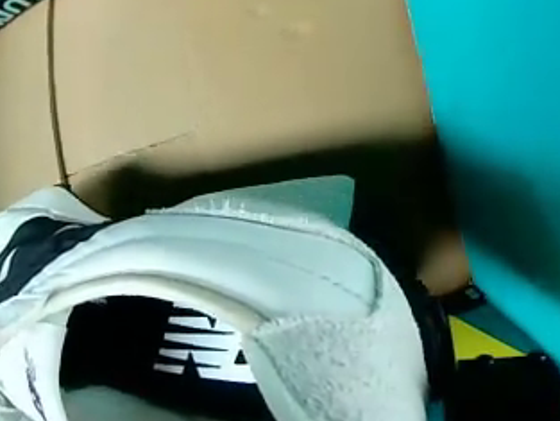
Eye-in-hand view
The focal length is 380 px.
- Which one's further back, the spot at column 415, row 174 or the spot at column 512, row 240? Tell me briefly.
- The spot at column 415, row 174 is farther.
- What distance separates the spot at column 256, row 153 from the brown cardboard liner at column 233, row 45 (m)? Tell me briefly.
- Close to 0.066 meters.
- Depth reading at the brown cardboard liner at column 233, row 45 (m)? Tell me briefly.
- The brown cardboard liner at column 233, row 45 sits about 0.211 meters away.
- Which lies at the greater depth: the spot at column 256, row 153 or the spot at column 507, row 332? Tell me briefly.
- The spot at column 256, row 153, I'd say.
- how far away is the spot at column 174, row 110 from the camera in this shot
Give it in m. Tell me briefly.
- It's about 0.221 meters away.
